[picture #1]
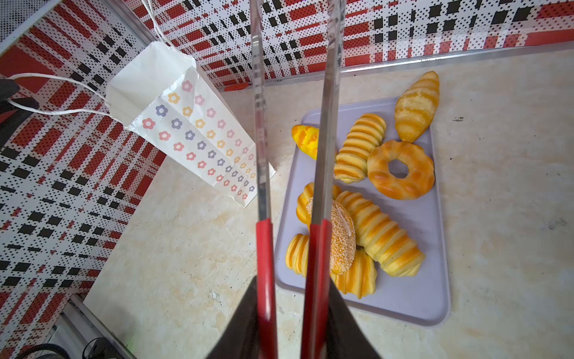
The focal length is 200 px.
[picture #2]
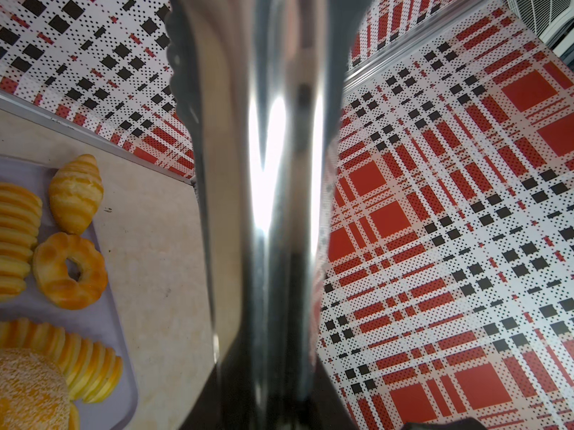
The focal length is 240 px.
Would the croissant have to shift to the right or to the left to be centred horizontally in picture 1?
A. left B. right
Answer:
A
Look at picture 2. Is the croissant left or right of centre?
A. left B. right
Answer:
A
